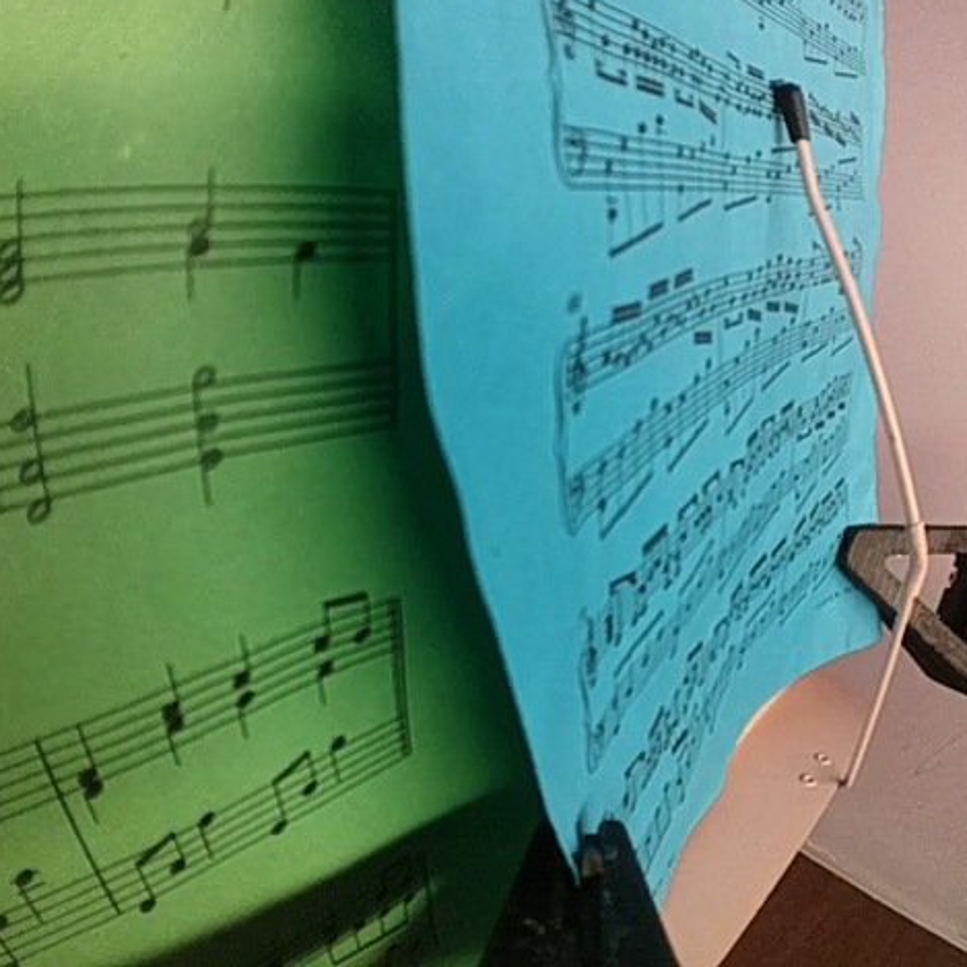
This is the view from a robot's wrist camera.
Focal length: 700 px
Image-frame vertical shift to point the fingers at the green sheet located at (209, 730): up
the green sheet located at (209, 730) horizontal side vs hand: left
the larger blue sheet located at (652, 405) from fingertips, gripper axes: right 0 inches; up 2 inches; forward 1 inch
